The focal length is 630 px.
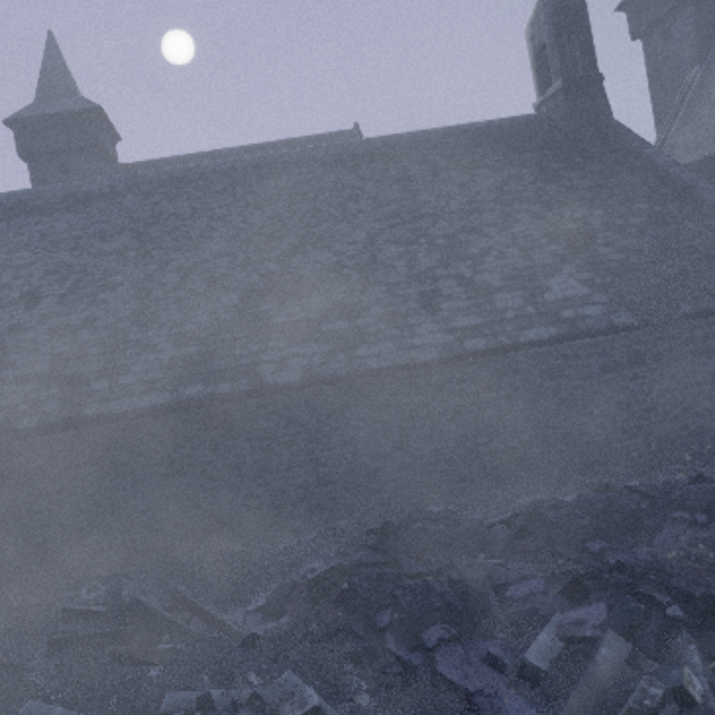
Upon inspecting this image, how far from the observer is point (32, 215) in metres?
16.4

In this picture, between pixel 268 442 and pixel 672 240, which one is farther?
pixel 672 240

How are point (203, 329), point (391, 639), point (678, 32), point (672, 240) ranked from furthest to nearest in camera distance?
point (678, 32), point (672, 240), point (203, 329), point (391, 639)

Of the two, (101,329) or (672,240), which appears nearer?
(101,329)

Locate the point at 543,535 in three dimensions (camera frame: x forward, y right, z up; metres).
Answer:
(8.81, 2.44, -2.36)

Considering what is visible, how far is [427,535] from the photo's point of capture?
8.99 m

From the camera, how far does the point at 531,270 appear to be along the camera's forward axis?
14.0m

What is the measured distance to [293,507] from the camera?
12000mm

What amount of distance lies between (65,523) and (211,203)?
8.88 metres

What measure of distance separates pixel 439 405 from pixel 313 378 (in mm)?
2526

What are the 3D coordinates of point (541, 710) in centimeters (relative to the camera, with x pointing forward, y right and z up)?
(560, 151, -294)

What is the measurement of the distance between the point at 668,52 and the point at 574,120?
433 inches

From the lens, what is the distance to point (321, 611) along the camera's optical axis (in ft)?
25.4

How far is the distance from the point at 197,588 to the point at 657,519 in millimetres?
6518

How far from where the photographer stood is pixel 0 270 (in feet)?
47.7

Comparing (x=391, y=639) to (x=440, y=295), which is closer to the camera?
(x=391, y=639)

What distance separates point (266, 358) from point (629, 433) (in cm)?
734

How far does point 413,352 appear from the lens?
12243 mm

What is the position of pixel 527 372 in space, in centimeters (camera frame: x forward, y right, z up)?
(1265, 327, -25)

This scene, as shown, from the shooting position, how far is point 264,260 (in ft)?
47.2

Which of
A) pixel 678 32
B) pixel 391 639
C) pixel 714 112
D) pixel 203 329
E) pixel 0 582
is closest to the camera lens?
pixel 391 639

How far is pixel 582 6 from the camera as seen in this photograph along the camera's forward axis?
1860 centimetres

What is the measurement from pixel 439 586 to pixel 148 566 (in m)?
6.46
